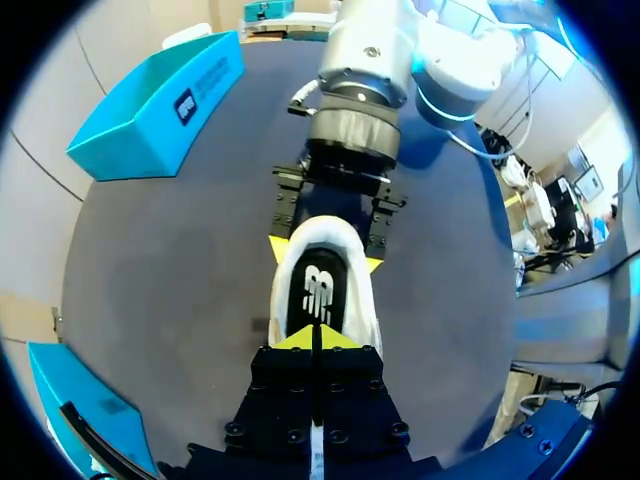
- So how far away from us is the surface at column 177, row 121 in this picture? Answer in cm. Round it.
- Roughly 24 cm.
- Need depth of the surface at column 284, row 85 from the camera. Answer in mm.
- Roughly 371 mm.
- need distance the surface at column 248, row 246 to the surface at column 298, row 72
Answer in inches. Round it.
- Roughly 18 in.
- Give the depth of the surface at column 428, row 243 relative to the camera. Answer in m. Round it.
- Roughly 0.28 m.
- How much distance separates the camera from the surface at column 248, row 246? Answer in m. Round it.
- Roughly 0.26 m.
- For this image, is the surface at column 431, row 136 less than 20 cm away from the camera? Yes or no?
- No.
